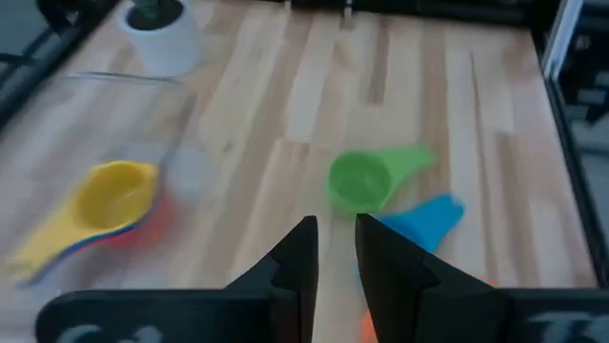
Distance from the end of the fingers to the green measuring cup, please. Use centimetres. ~26.5 centimeters
